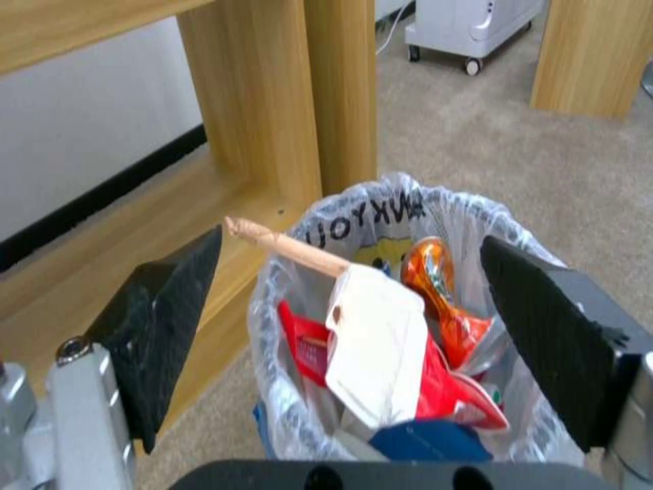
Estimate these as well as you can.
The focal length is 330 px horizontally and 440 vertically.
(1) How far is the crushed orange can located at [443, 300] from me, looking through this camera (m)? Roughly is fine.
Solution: The camera is 0.29 m from the crushed orange can located at [443, 300].
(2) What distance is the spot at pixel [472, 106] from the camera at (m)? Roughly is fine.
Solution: Somewhere near 1.13 m.
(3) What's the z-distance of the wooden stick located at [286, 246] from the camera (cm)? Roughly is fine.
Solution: 30 cm from the camera.
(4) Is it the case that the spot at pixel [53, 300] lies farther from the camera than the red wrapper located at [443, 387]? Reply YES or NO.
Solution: YES
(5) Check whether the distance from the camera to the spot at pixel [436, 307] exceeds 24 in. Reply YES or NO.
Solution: NO
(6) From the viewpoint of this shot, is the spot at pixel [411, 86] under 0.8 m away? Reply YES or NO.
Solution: NO
